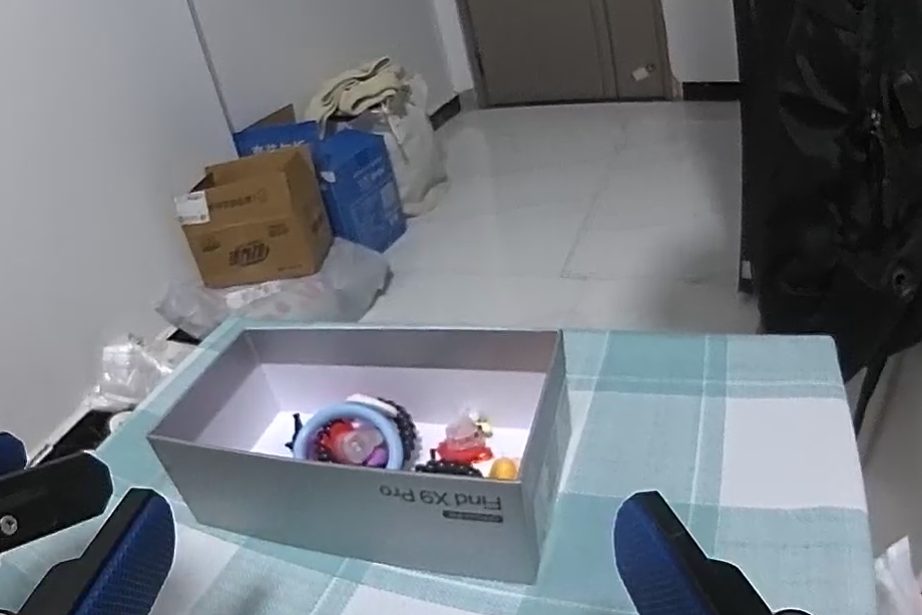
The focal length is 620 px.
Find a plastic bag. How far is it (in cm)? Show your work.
Position in the image: (350, 280)
Opposite edges: (175, 326), (389, 268)
Apparent size = √((389 - 175)² + (326 - 268)²) = 222 px
Physical size ≈ 47.3 cm
Depth = focal length · physical size / apparent size = 620 · 47.3 / 222 = 132.1 cm
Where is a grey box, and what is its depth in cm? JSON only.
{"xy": [378, 502], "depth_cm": 23.4}
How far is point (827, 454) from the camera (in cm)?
23.4
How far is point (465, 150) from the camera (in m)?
2.098
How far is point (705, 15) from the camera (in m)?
1.913
